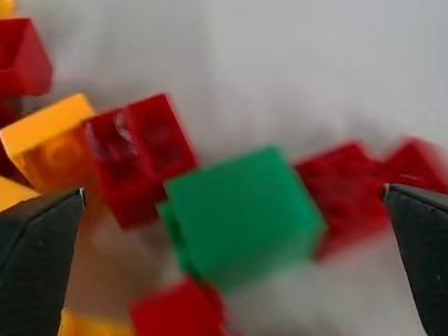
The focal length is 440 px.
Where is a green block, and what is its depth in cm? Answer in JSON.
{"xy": [242, 220], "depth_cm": 11.9}
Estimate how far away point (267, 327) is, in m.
0.130
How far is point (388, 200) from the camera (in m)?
0.101
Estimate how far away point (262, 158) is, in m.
0.129
